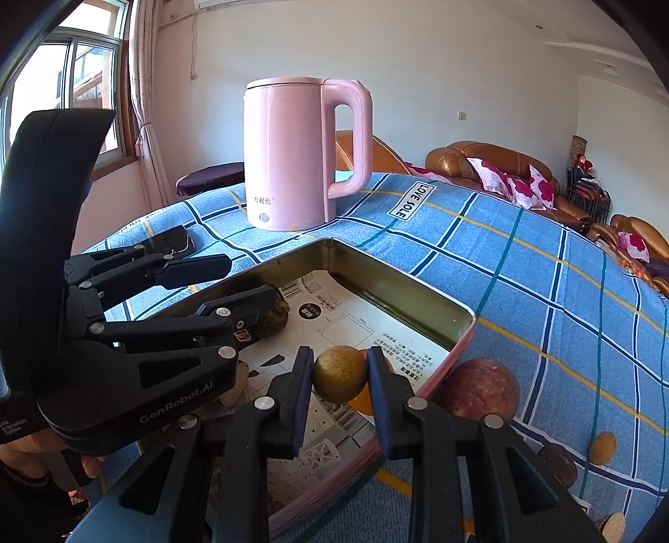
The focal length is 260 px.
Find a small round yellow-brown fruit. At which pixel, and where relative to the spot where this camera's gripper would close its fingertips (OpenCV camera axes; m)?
(339, 373), offset (0.000, 0.000, -0.025)

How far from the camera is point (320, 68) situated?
1543mm

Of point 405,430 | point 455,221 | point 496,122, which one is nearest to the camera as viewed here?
point 405,430

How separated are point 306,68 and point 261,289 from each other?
89.79 inches

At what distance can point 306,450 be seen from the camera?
12.4cm

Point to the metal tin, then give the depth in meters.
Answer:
(401, 276), 0.186 meters

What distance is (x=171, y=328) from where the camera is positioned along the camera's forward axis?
8.8cm

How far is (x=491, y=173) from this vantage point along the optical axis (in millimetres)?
1737

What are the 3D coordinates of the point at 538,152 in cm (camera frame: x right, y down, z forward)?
(265.5, -178.4, 224.5)

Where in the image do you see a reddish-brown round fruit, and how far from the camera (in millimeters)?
(480, 389), 112 millimeters

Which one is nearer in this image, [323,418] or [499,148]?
[323,418]

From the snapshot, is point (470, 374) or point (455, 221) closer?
point (470, 374)

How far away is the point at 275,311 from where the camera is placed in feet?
0.607

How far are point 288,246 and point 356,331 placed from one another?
15.4cm

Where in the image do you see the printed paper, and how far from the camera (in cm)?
(334, 309), 21.8 cm

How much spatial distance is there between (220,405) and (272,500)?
0.221ft

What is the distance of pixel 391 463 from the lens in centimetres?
11.8

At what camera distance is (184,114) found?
1499 mm

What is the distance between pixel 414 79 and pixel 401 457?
8.663 ft

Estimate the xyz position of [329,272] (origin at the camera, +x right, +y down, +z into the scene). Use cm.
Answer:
(-0.8, -1.5, 25.2)

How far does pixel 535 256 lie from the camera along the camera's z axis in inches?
9.91
